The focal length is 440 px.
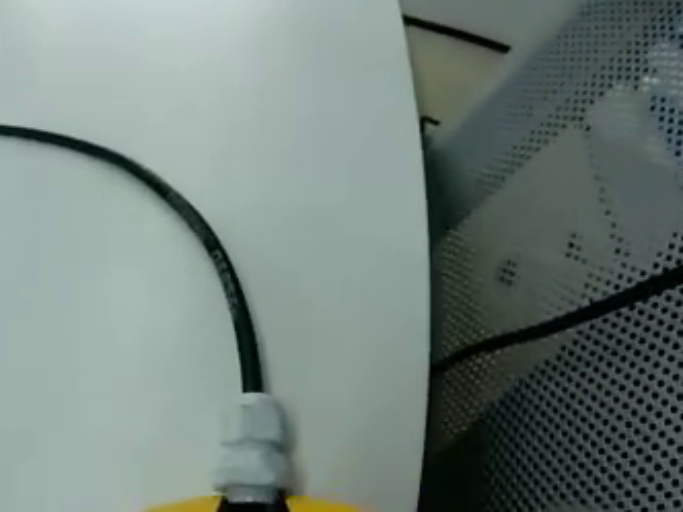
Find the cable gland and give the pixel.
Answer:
(249, 447)

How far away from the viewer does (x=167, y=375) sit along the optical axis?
0.133 meters

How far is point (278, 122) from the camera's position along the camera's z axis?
0.719 ft

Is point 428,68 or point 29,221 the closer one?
point 29,221

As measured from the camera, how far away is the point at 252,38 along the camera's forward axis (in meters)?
0.275

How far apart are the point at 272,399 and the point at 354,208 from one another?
0.096 meters

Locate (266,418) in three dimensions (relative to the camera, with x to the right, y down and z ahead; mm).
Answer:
(-21, 48, 121)

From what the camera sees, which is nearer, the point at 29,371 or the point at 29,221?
the point at 29,371

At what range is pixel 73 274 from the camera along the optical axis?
147mm

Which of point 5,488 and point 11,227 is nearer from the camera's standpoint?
point 5,488

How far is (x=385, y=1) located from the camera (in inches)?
14.39

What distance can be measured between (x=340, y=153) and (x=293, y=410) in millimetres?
128

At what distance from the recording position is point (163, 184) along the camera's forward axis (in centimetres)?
17.6

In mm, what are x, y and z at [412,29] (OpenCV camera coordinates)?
(415, -1164, 2028)

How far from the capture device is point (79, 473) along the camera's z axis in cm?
10.6

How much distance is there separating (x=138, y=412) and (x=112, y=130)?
0.493 feet

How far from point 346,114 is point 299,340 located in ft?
0.454

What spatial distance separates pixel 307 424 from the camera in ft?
0.437
